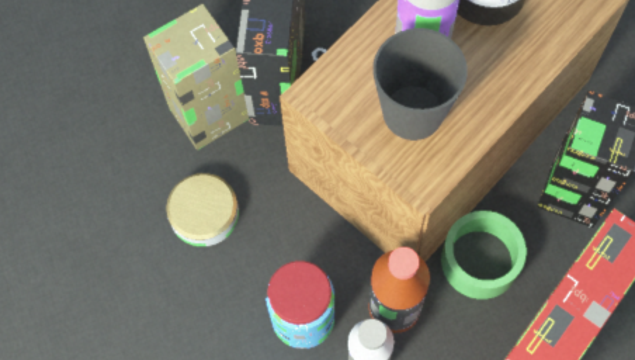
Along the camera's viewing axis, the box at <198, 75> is 1116 mm out.
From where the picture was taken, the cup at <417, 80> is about 1052 mm away.
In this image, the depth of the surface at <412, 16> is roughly 998 mm.
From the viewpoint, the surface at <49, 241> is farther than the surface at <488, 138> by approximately 194 mm.
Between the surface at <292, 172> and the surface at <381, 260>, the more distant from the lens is the surface at <292, 172>.
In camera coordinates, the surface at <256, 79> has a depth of 1167 mm.
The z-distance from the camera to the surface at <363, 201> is 1131 mm.
